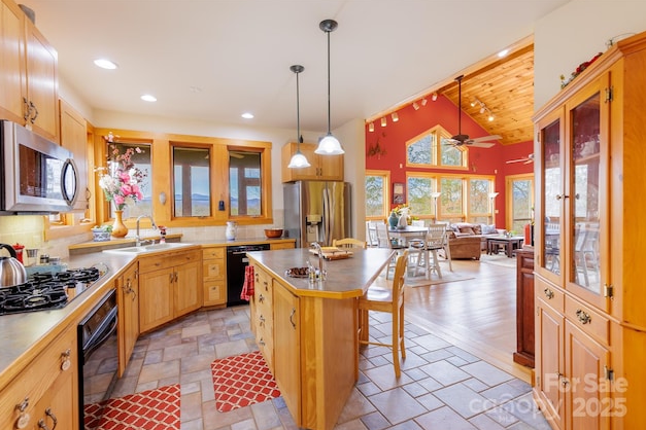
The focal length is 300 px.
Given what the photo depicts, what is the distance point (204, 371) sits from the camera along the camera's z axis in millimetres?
2382

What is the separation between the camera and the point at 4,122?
4.45ft

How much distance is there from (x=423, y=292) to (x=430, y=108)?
6.19 metres

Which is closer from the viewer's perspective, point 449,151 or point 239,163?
point 239,163

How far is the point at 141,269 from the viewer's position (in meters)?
2.89

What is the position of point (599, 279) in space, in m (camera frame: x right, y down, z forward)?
(1.16, 0.27, 1.25)

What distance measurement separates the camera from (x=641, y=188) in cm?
109

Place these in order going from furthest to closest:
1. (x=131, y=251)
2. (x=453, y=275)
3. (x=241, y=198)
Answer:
(x=453, y=275), (x=241, y=198), (x=131, y=251)

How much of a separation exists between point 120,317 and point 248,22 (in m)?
2.31

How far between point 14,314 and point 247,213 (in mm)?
3498

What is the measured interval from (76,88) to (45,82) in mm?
1538

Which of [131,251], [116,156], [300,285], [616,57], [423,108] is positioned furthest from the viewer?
[423,108]

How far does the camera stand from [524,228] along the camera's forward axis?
8.74 ft

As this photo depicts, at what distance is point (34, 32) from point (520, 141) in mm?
11109

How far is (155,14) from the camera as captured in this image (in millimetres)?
1947

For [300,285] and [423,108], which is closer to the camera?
[300,285]

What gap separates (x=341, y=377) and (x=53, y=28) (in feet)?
10.2

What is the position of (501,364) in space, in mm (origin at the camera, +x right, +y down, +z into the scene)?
(1449, 1219, 2411)

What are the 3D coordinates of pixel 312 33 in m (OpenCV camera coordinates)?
(-0.08, -1.35, 2.19)

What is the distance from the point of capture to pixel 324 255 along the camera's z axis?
2540 mm

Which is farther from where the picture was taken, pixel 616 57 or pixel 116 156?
pixel 116 156

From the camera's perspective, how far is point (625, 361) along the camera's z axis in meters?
1.13

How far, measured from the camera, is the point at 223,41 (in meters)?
2.28
